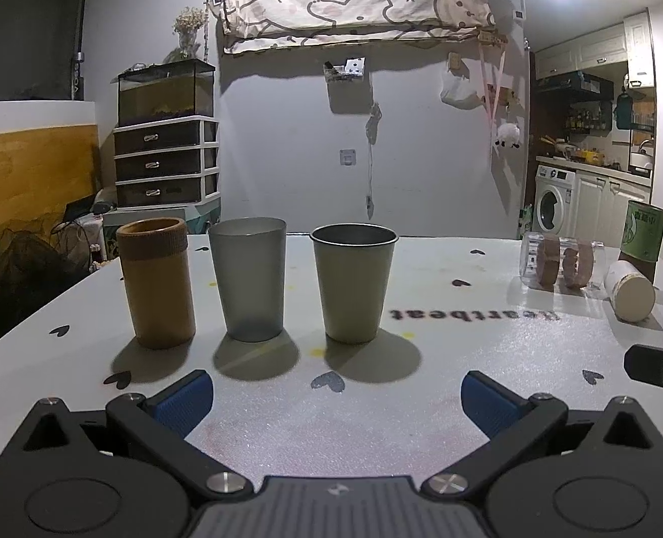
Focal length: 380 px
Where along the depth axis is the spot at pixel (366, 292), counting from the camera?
Around 13.5 inches

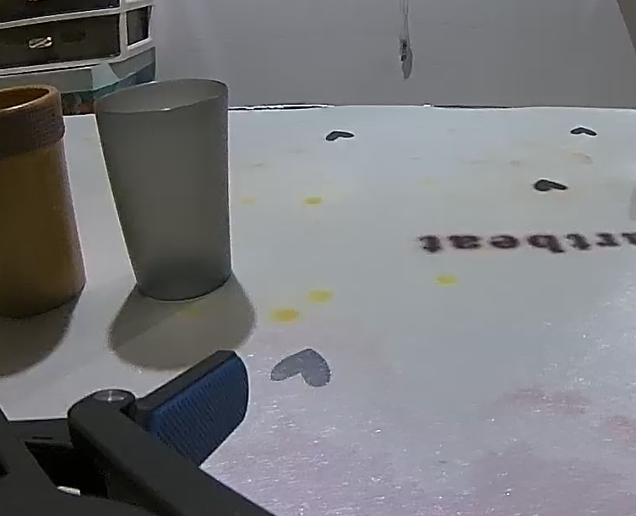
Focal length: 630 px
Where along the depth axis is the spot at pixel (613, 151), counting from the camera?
Around 21.7 inches

